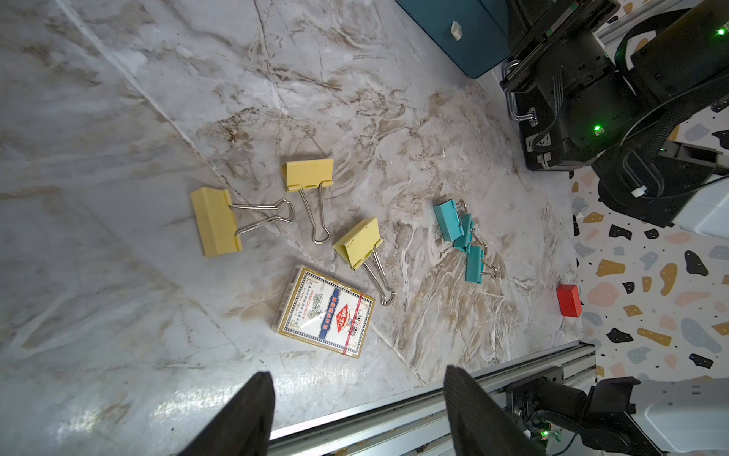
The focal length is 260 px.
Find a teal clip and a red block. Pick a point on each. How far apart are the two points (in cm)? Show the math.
Teal clip: pixel (446, 214), depth: about 34.6 cm
Red block: pixel (568, 295), depth: about 54.1 cm
Gap across the image: about 35.5 cm
Depth gap = 54.1 - 34.6 = 19.5 cm
Total distance = sqrt(gap across the image^2 + depth gap^2) = sqrt(35.5^2 + 19.5^2) = 40.5 cm
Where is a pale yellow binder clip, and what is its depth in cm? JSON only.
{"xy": [360, 243], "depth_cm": 27.0}
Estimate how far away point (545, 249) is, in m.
0.54
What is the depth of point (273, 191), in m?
0.24
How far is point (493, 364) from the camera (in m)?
0.41
